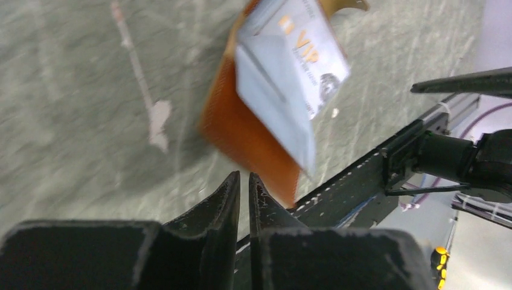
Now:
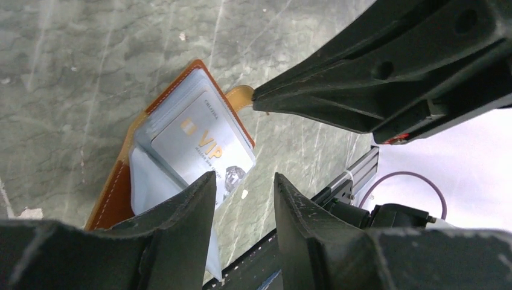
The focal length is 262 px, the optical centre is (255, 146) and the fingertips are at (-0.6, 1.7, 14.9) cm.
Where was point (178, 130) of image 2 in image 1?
[277, 28]
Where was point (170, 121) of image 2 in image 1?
[269, 17]
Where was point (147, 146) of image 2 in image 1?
[249, 46]
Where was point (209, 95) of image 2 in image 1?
out of view
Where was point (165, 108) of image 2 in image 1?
[262, 6]
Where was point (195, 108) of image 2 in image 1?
[293, 3]
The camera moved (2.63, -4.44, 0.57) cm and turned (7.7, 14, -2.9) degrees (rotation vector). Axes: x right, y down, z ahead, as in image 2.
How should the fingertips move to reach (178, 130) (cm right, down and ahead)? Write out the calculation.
Match in image 1: (277, 28)
Lens distortion: small
With the camera's turn undone = (277, 28) rotated by (-7.7, -14, 2.9) degrees = (218, 67)
Shift in y = 67 - 130 = -63 px
Pixels from centre = 67 - 146 = -79 px
Depth = (focal length · move down - pixels from centre · move ahead) / shift = (262 · (-4.44) - (-79) · 0.57) / (-63) = (-1163.28 - (-45.03)) / (-63) = -1118.25 / (-63) = 17.8 cm
Right of the camera = (x - centre x) · depth / focal length = (178 - 255) · 17.8 / 262 = -5.2 cm
Down from the camera = (y - centre y) · depth / focal length = (130 - 146) · 17.8 / 262 = -1.1 cm
Offset = (right, down, depth) - fingertips = (-5.2, -1.1, 17.8) - (-0.6, 1.7, 14.9) = (-4.6, -2.8, 2.9) cm
Between the fingers? no
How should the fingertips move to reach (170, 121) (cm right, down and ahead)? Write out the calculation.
Match in image 1: (269, 17)
Lens distortion: small
With the camera's turn undone = (269, 17) rotated by (-7.7, -14, 2.9) degrees = (211, 56)
Shift in y = 56 - 121 = -65 px
Pixels from centre = 56 - 146 = -90 px
Depth = (focal length · move down - pixels from centre · move ahead) / shift = (262 · (-4.44) - (-90) · 0.57) / (-65) = (-1163.28 - (-51.3)) / (-65) = -1111.98 / (-65) = 17.1 cm
Right of the camera = (x - centre x) · depth / focal length = (170 - 255) · 17.1 / 262 = -5.5 cm
Down from the camera = (y - centre y) · depth / focal length = (121 - 146) · 17.1 / 262 = -1.6 cm
Offset = (right, down, depth) - fingertips = (-5.5, -1.6, 17.1) - (-0.6, 1.7, 14.9) = (-4.9, -3.3, 2.2) cm
Between the fingers? no
